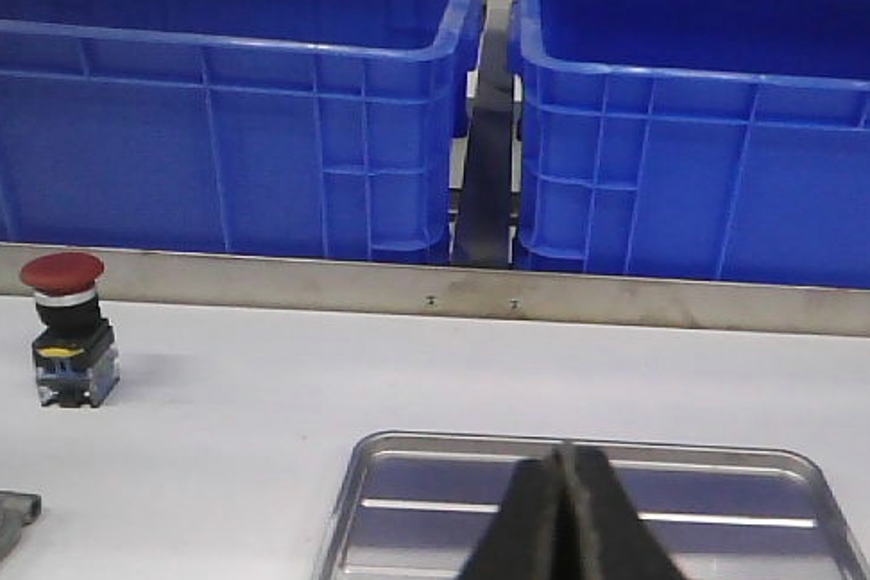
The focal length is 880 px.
(1) Measure the gap from the fingertips to the tray located at [749, 521].
Solution: Around 13 inches to the tray located at [749, 521].
